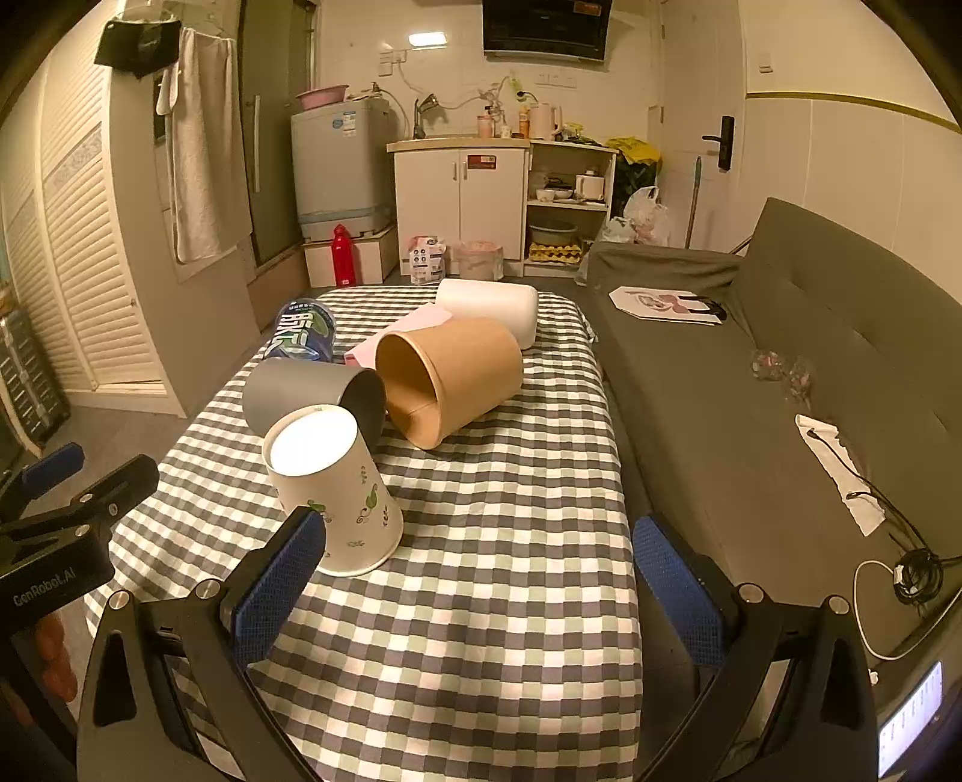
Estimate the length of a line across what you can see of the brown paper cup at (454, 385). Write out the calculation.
Physical size: about 7.2 cm
Endpoints: (439, 325), (465, 424)
Size in pixels = sqrt((465 - 439)^2 + (424 - 325)^2) = 102 px
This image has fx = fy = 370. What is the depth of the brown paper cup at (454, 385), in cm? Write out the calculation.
Depth = focal length * physical size / size in pixels = 370 * 7.2 / 102 = 26.1 cm
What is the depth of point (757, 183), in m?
0.893
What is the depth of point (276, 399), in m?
0.235
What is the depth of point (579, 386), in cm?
34.0
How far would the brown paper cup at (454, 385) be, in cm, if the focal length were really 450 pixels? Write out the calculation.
Depth = focal length * physical size / size in pixels = 450 * 7.2 / 102 = 31.8 cm
